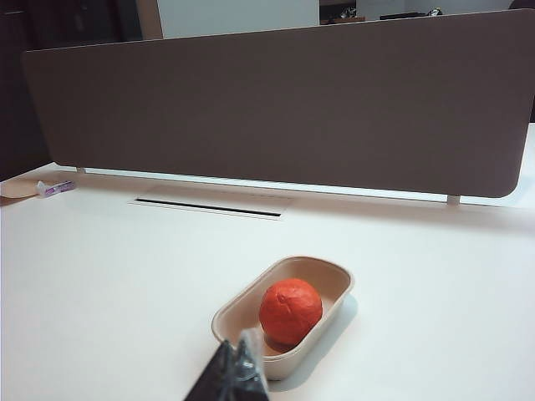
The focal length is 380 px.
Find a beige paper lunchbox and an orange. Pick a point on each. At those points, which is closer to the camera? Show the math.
Beige paper lunchbox: at (328, 277), depth ≈ 51.2 cm
Orange: at (290, 308), depth ≈ 41.1 cm
Depths: 41.1 < 51.2
Closer: orange
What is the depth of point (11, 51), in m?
1.701
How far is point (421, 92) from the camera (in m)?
0.676
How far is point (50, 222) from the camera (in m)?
0.825
